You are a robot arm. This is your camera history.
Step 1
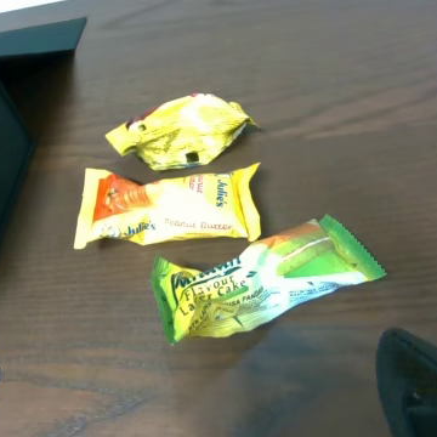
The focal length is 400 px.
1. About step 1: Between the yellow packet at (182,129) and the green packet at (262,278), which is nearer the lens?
Of the yellow packet at (182,129) and the green packet at (262,278), the one nearer the lens is the green packet.
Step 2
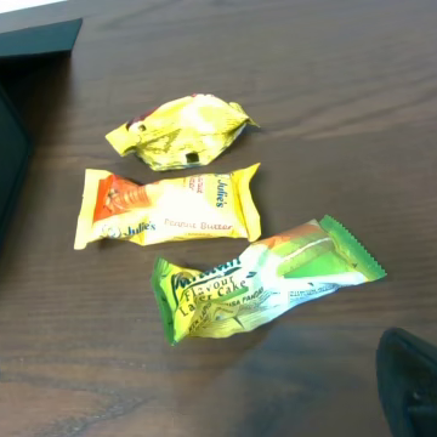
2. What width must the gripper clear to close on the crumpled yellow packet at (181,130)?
The breadth of the crumpled yellow packet at (181,130) is about 2.1 inches.
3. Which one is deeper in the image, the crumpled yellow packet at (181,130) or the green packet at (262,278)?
Of the green packet at (262,278) and the crumpled yellow packet at (181,130), the more remote from the camera is the crumpled yellow packet.
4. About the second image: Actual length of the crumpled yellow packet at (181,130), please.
Measured end to end, the crumpled yellow packet at (181,130) is approximately 3.4 inches.
